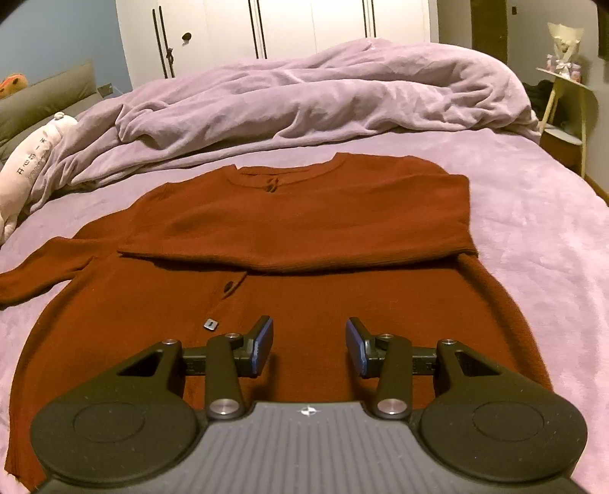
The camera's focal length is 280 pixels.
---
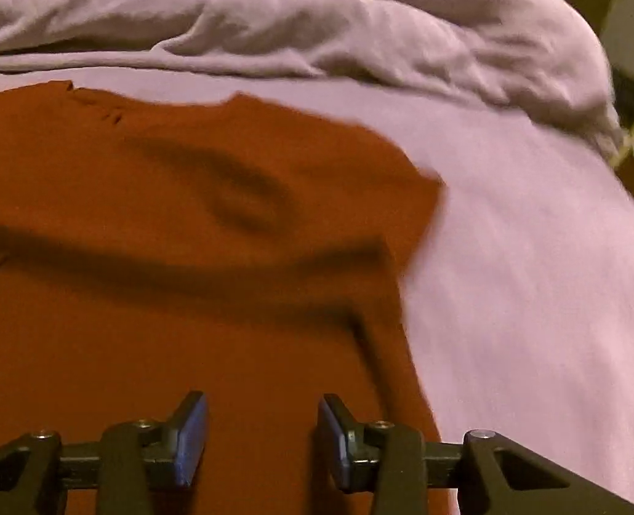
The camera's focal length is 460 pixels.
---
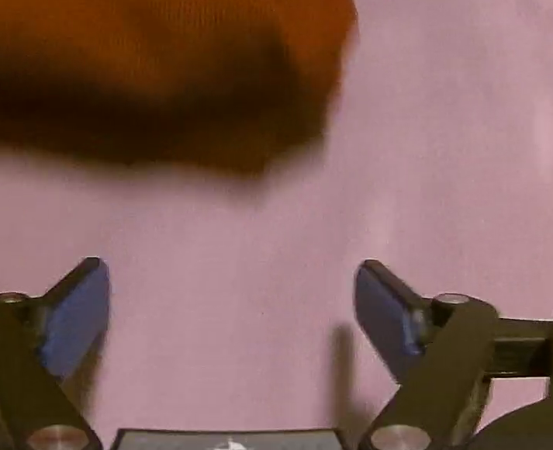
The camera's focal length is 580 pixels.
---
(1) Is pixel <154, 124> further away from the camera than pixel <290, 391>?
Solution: yes
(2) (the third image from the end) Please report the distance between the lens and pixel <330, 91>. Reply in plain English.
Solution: Approximately 506 mm.
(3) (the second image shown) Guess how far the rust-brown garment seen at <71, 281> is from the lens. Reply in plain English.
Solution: Approximately 199 mm.
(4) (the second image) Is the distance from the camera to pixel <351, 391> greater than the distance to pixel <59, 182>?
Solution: no
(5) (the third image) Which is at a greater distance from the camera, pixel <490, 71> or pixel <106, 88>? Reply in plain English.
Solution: Pixel <490, 71> is the more distant one.
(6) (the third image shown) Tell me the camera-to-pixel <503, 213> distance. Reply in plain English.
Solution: The camera is 220 mm from pixel <503, 213>.
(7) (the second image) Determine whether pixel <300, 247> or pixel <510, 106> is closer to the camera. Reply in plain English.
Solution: That's pixel <300, 247>.
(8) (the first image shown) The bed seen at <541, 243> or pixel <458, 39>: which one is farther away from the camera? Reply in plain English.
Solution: Pixel <458, 39> is the more distant one.
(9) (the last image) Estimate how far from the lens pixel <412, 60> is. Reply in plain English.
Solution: I'd estimate 266 mm.
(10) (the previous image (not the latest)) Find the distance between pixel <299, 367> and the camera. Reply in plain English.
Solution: Looks like 187 mm.
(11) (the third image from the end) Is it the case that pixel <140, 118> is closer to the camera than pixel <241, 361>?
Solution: no
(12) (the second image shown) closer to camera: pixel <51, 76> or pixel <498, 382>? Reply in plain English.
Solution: pixel <498, 382>
